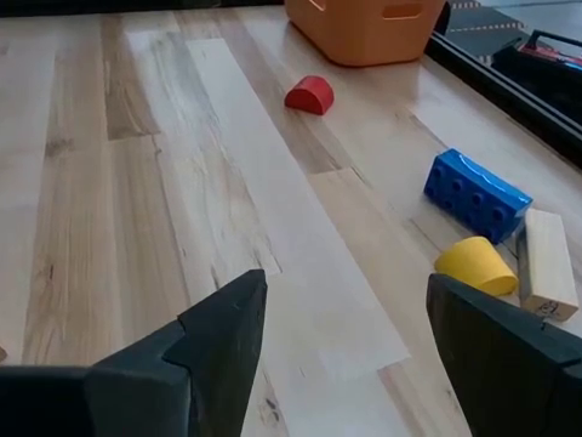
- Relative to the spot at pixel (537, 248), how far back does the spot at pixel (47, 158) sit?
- 67 millimeters
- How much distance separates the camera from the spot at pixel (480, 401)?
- 77 millimeters
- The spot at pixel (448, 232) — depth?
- 256 millimeters
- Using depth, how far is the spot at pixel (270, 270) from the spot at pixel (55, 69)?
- 321 millimeters
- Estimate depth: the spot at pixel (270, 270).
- 228 millimeters
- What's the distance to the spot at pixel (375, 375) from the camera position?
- 186 millimeters
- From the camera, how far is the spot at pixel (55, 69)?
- 392 millimeters
